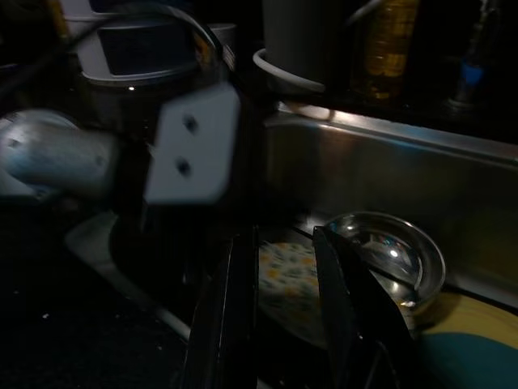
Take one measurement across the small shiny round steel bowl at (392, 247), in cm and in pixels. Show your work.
Actual size ≈ 15.0 cm
Opposite edges: (360, 212), (436, 295)
Size in the image = √((436 − 360)² + (295 − 212)²) = 113 px
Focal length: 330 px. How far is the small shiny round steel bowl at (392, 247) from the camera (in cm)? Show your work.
Depth = focal length × actual size / size in the image = 330 × 15.0 / 113 = 43.8 cm
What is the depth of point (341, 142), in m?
0.488
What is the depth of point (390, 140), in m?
0.447
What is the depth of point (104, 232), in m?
0.299
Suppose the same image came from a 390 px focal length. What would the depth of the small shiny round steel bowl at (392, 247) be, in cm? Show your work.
Depth = focal length × actual size / size in the image = 390 × 15.0 / 113 = 51.8 cm
